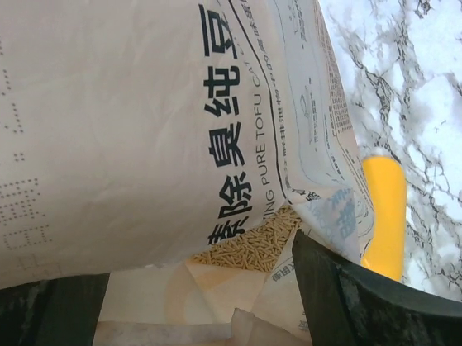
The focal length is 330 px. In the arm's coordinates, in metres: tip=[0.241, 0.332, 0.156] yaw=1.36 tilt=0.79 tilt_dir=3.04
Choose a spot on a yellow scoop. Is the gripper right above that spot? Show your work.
Yellow scoop: at (383, 173)
Going straight down, the gripper lands at: (226, 208)
Error right in the picture ≈ 0.130 m
Error up in the picture ≈ 0.029 m
Picture right, in the arm's axes = (cos(yaw), sin(yaw)) = (cos(1.36), sin(1.36)) = (0.209, 0.978)
Picture up, in the arm's axes = (-sin(yaw), cos(yaw)) = (-0.978, 0.209)
Move = error right × picture right + error up × picture up = 0.130 × (0.209, 0.978) + 0.029 × (-0.978, 0.209) = (-0.001, 0.133) m
New position = tip + move = (0.241, 0.332) + (-0.001, 0.133) = (0.240, 0.465) m
Distance to move = √((-0.001)² + 0.133²) = 0.133 m
Lined up (within 0.02 m)? 0.133 ≥ 0.02, so no
